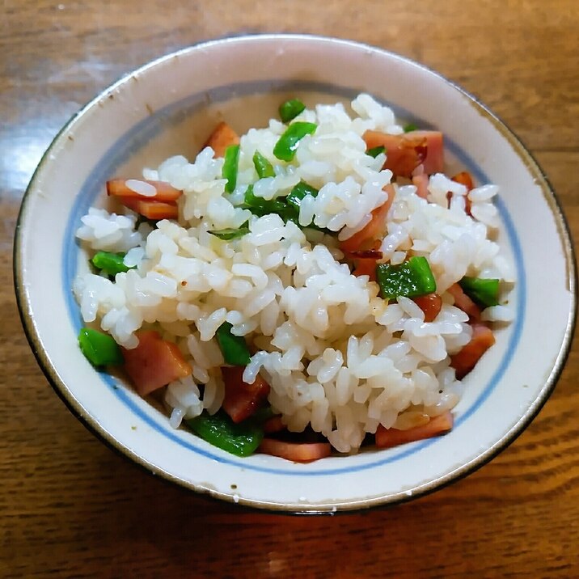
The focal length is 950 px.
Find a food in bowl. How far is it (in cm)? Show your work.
Pixel: (300, 282)
Endpoints: (77, 298), (510, 269)
Size in pixels = sqrt((510 - 77)**2 + (298 - 269)**2) = 434 px
Real size ~ 10.2 cm
Distance from the camera = focal length * real size / size in pixels = 950 * 10.2 / 434 = 22.3 cm
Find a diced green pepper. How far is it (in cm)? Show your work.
Pixel: (227, 433)
Endpoints: (185, 420), (259, 443)
Size in pixels = sqrt((259 - 185)**2 + (443 - 420)**2) = 77 px
Real size ~ 1.8 cm
Distance from the camera = focal length * real size / size in pixels = 950 * 1.8 / 77 = 22.2 cm
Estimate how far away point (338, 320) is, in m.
0.221
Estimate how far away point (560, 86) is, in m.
0.309
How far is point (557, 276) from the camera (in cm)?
22.8
